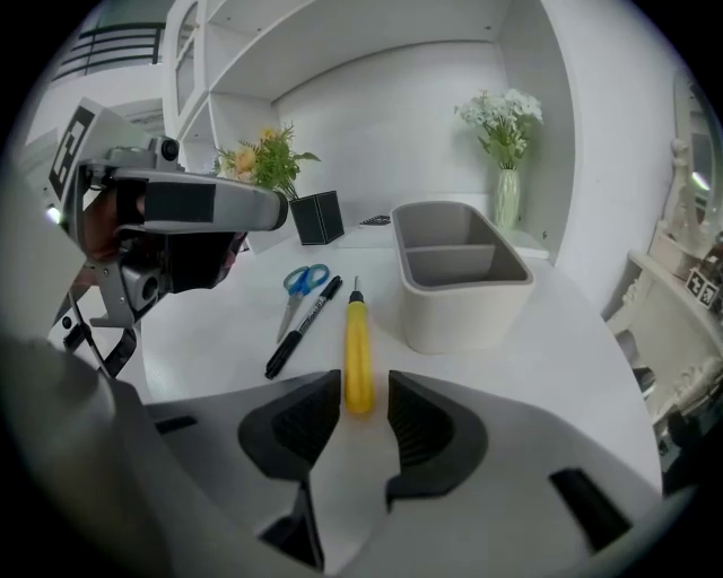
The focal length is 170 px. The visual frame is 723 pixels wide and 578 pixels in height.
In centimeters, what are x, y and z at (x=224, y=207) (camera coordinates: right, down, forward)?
(-7.1, -4.1, 6.7)

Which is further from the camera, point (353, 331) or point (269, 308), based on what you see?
point (269, 308)

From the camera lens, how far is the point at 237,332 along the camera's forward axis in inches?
7.28

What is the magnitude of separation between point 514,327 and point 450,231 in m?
0.12

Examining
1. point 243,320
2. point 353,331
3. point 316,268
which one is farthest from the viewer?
point 316,268

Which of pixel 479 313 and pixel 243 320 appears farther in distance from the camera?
pixel 243 320

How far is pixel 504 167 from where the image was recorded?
247 millimetres

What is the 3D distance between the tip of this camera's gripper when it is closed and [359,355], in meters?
0.02

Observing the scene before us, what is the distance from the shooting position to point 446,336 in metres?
0.11

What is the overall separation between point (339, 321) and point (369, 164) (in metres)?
0.47

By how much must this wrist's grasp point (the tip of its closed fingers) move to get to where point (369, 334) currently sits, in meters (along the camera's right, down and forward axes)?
(0.012, -0.009, 0.052)

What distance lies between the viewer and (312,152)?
18.27 inches

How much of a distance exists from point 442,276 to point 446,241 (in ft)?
0.20

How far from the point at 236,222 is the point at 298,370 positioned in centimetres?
12.1

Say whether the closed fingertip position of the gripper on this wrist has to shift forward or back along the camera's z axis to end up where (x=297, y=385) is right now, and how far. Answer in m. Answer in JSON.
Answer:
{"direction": "back", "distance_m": 0.029}

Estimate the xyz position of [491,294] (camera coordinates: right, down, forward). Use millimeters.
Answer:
(74, 3, 86)

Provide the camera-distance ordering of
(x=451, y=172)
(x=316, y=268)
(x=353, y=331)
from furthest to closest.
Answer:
(x=451, y=172) > (x=316, y=268) > (x=353, y=331)

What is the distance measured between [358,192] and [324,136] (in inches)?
8.53

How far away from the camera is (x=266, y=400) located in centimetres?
5.5

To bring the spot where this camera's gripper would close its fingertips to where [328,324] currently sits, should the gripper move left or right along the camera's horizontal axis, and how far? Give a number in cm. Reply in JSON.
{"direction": "left", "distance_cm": 3.2}

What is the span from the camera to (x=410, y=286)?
0.09m

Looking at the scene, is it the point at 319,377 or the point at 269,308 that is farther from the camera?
the point at 269,308

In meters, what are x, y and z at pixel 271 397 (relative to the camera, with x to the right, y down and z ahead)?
(-0.039, 0.045, 0.059)

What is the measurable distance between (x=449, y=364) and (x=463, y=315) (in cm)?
4.8

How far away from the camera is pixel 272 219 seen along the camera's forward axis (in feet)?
0.28

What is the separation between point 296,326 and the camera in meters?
0.18

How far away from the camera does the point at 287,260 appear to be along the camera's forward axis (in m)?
0.36
